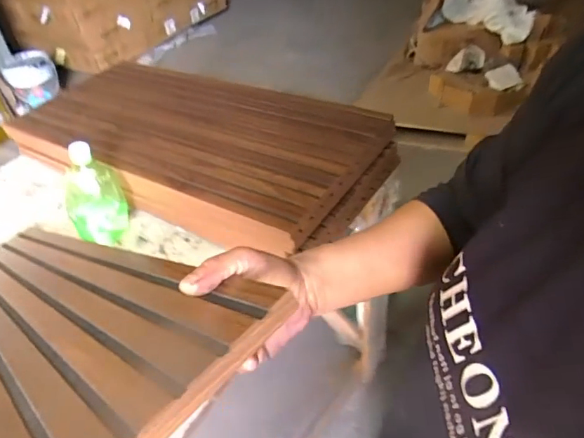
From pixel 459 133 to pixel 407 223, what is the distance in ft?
7.603

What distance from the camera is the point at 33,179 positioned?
0.990 meters

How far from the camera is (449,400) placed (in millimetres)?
279

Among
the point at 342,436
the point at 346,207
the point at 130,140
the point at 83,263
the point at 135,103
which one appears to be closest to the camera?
the point at 83,263

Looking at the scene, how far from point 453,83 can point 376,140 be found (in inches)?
81.23

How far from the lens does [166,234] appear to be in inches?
32.17

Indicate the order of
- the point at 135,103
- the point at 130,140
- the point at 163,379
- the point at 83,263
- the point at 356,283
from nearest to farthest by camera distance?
the point at 163,379
the point at 356,283
the point at 83,263
the point at 130,140
the point at 135,103

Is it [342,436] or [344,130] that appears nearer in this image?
[344,130]

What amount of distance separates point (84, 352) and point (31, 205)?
739 millimetres

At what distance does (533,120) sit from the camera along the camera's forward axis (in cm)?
29.3

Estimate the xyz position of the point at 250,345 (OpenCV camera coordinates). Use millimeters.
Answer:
(-24, 72, 261)

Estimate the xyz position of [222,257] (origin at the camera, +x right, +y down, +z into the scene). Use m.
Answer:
(-0.051, 0.028, 0.328)

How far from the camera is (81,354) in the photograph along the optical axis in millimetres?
311

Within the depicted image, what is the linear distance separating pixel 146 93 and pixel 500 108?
7.124ft

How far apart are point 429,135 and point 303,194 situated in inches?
79.01

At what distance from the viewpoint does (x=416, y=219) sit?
420 millimetres

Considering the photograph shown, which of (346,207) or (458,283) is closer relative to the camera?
(458,283)

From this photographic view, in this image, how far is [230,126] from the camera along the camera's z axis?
0.909m

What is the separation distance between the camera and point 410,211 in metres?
0.428

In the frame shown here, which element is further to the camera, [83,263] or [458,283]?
[83,263]

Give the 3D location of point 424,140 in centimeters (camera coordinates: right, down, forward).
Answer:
(70.2, -41.9, 251.2)

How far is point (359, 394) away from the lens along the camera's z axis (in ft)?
4.554

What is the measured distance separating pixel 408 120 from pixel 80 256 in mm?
2301
